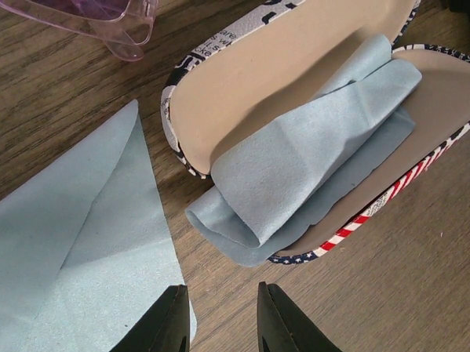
left or right from the gripper to the light blue cloth at pixel [278, 180] - Right.
forward gap from the fingertips along the gripper's axis to the light blue cloth at pixel [278, 180] - 55 mm.
